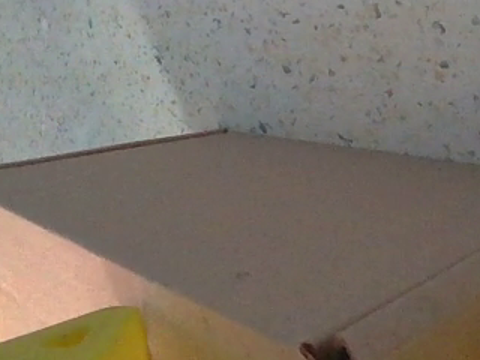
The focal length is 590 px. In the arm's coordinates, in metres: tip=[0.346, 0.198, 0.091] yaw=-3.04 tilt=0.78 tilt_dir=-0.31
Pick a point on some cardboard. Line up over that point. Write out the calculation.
Cardboard: at (326, 293)
Where the gripper would land: (325, 338)
Error right in the image ≈ 0.003 m
Error up in the image ≈ 0.010 m
Image right, in the arm's axes = (cos(yaw), sin(yaw)) = (cos(-3.04), sin(-3.04)) = (-0.995, -0.101)
Image up, in the arm's axes = (-sin(yaw), cos(yaw)) = (0.101, -0.995)
Move = error right * image right + error up * image up = 0.003 * (-0.995, -0.101) + 0.010 * (0.101, -0.995) = (-0.002, -0.010) m
Goal = tip + move = (0.346, 0.198) + (-0.002, -0.010) = (0.344, 0.188) m
Distance to move = sqrt((-0.002)^2 + (-0.010)^2) = 0.010 m
Lined up before the move (within 0.02 m)? 0.010 < 0.02, so yes
